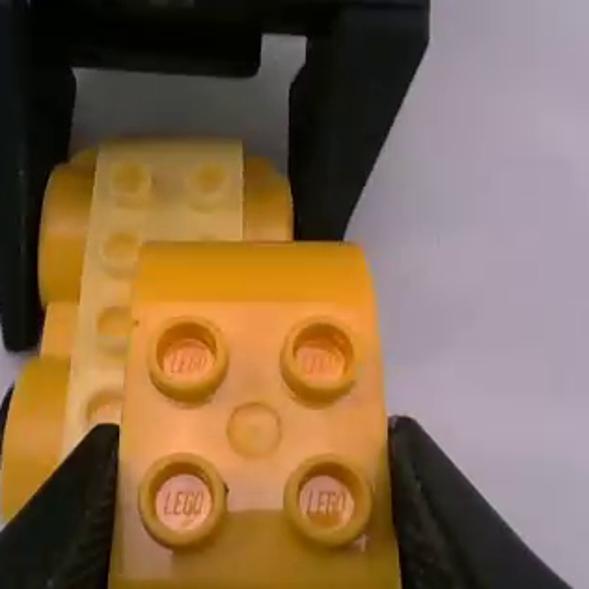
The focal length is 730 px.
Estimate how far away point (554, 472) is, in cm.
17.4
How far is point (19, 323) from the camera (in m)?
0.165
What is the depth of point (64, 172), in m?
0.159
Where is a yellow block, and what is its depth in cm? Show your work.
Position in the image: (252, 526)
Endpoints: (122, 438), (384, 438)
Apparent span = 384 - 122 = 262 px
Real span ≈ 3.1 cm
Depth = focal length · real span / apparent span = 730 · 3.1 / 262 = 8.6 cm
